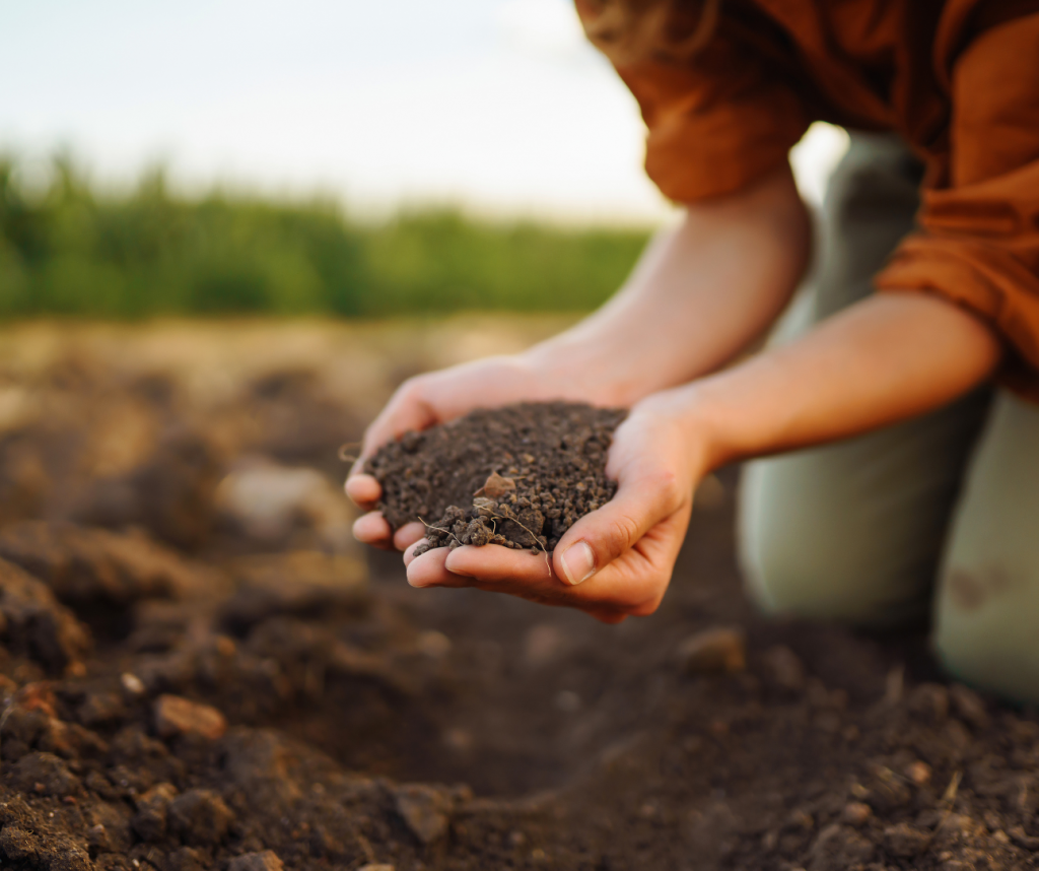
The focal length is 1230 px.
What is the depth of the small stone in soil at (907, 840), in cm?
56.2
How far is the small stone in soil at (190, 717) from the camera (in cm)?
61.9
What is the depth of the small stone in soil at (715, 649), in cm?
73.8
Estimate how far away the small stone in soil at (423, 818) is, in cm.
58.9
